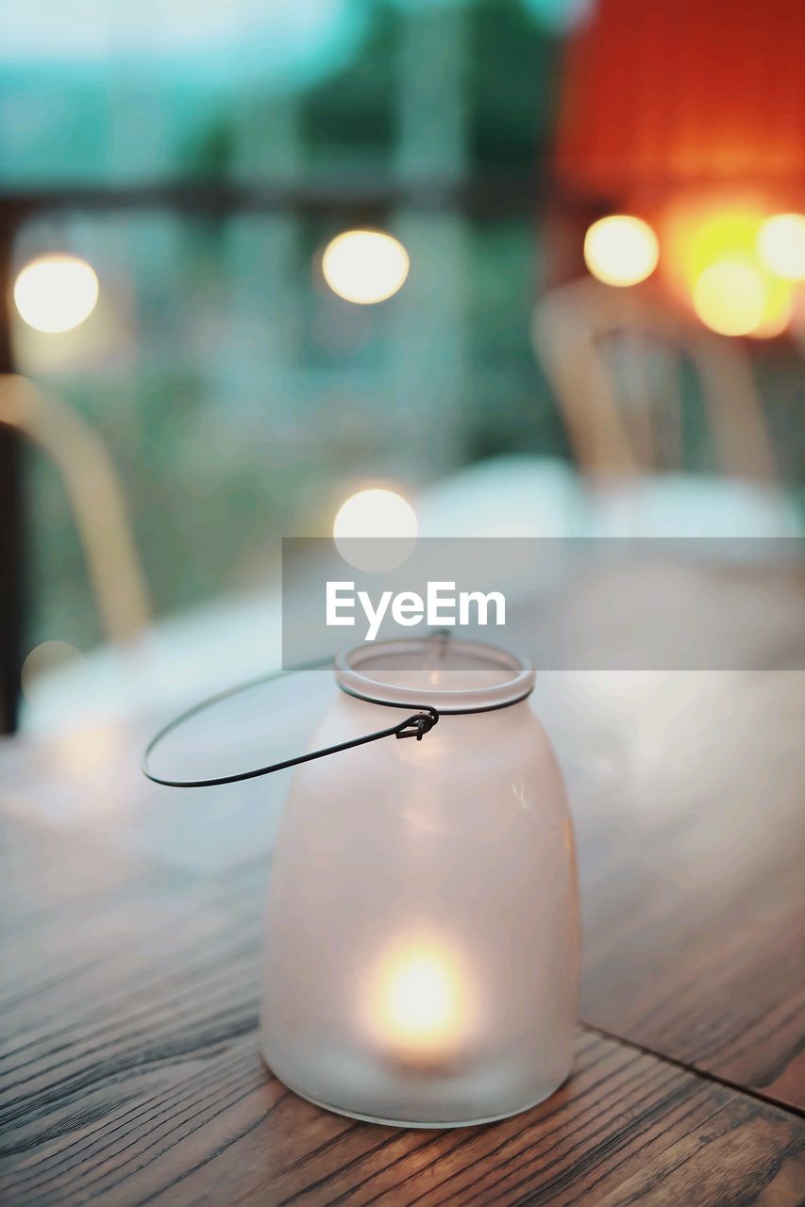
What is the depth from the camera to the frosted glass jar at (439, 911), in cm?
40.6
